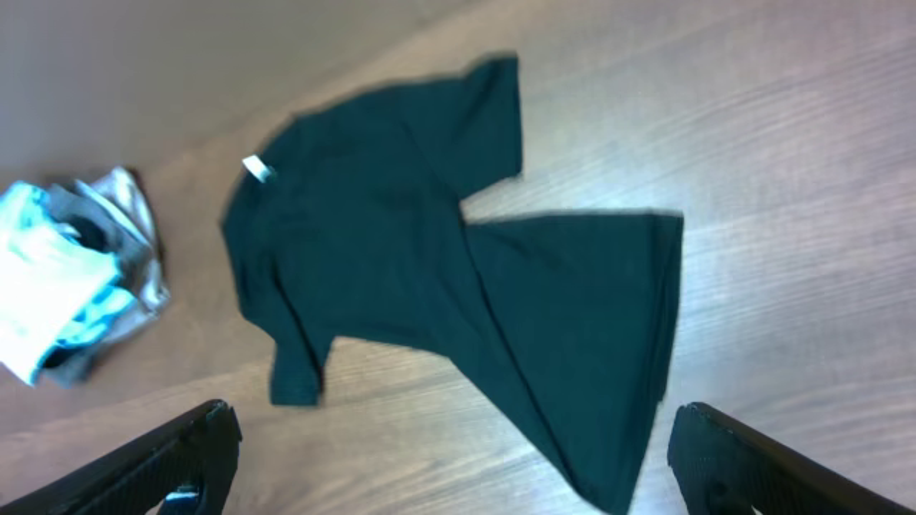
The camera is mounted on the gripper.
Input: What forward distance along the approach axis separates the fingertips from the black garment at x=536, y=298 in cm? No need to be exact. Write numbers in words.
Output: Thirty-six centimetres.
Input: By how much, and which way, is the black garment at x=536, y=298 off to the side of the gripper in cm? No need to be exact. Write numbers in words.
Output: Nine centimetres right.
